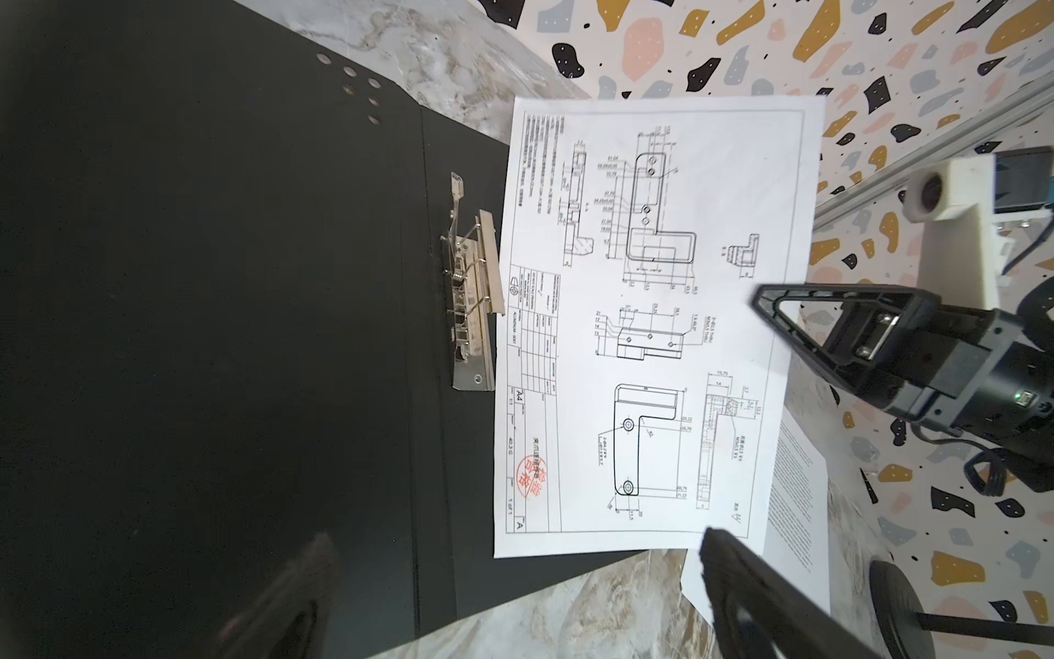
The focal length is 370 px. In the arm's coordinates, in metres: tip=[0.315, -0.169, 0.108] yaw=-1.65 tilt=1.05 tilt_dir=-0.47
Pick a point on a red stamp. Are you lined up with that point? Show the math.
Red stamp: at (532, 465)
Going straight down, the gripper lands at: (398, 554)
Offset right in the image ≈ 0.076 m
Offset up in the image ≈ 0.043 m
Image right, in the arm's axes = (cos(yaw), sin(yaw)) = (cos(-1.65), sin(-1.65)) = (-0.079, -0.997)
Image up, in the arm's axes = (-sin(yaw), cos(yaw)) = (0.997, -0.079)
Move = offset right × image right + offset up × image up = 0.076 × (-0.079, -0.997) + 0.043 × (0.997, -0.079) = (0.037, -0.079) m
Target = tip + move = (0.315, -0.169) + (0.037, -0.079) = (0.352, -0.248) m
Length of the move = √(0.037² + (-0.079)²) = 0.087 m
Lined up (within 0.02 m)? 0.087 ≥ 0.02, so no
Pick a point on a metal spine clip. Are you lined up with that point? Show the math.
Metal spine clip: at (470, 266)
Going straight down, the gripper lands at: (398, 554)
Offset right in the image ≈ 0.024 m
Offset up in the image ≈ 0.156 m
Image right, in the arm's axes = (cos(yaw), sin(yaw)) = (cos(-1.65), sin(-1.65)) = (-0.079, -0.997)
Image up, in the arm's axes = (-sin(yaw), cos(yaw)) = (0.997, -0.079)
Move = offset right × image right + offset up × image up = 0.024 × (-0.079, -0.997) + 0.156 × (0.997, -0.079) = (0.154, -0.036) m
Target = tip + move = (0.315, -0.169) + (0.154, -0.036) = (0.469, -0.205) m
Length of the move = √(0.154² + (-0.036)²) = 0.158 m
Lined up (within 0.02 m)? 0.158 ≥ 0.02, so no
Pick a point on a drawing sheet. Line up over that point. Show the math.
Drawing sheet: at (660, 195)
Going straight down, the gripper lands at: (398, 554)
Offset right in the image ≈ 0.129 m
Offset up in the image ≈ 0.208 m
Image right, in the arm's axes = (cos(yaw), sin(yaw)) = (cos(-1.65), sin(-1.65)) = (-0.079, -0.997)
Image up, in the arm's axes = (-sin(yaw), cos(yaw)) = (0.997, -0.079)
Move = offset right × image right + offset up × image up = 0.129 × (-0.079, -0.997) + 0.208 × (0.997, -0.079) = (0.197, -0.145) m
Target = tip + move = (0.315, -0.169) + (0.197, -0.145) = (0.512, -0.314) m
Length of the move = √(0.197² + (-0.145)²) = 0.245 m
Lined up already (within 0.02 m)? 0.245 ≥ 0.02, so no
